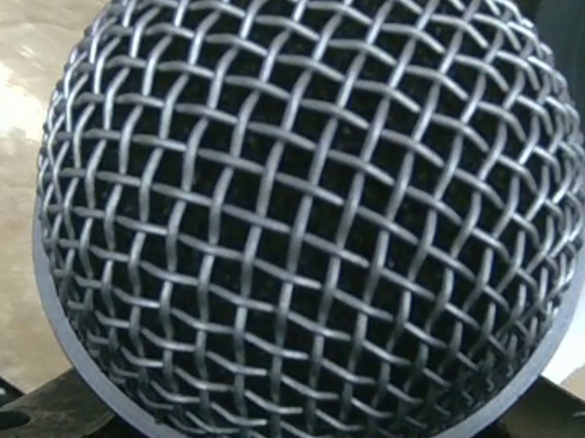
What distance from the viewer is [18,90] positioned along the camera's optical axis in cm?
25.1

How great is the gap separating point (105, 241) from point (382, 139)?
1.24 inches

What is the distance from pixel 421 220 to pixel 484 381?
2.1 cm

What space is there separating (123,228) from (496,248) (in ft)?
0.129

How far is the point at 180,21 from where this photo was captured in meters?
0.076

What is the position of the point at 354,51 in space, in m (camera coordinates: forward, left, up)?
(0.072, -0.006, 0.017)

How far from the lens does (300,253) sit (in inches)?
2.78

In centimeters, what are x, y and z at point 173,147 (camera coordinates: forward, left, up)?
(7.2, 1.2, 0.7)

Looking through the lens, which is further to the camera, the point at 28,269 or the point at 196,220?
the point at 28,269

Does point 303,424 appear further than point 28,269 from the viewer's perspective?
No

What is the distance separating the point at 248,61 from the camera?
0.072 meters

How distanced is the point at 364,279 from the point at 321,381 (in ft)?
0.041

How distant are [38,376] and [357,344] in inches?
9.98

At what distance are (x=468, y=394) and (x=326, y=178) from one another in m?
0.030

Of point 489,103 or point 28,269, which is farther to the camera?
point 28,269

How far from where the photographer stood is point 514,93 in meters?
0.075

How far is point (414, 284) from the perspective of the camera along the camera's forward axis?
0.072m

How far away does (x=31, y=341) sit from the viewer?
0.289 meters

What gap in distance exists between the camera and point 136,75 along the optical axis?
7.5 cm

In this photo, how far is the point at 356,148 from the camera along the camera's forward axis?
2.73 inches

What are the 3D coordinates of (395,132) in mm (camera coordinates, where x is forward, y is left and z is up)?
(70, -10, 9)
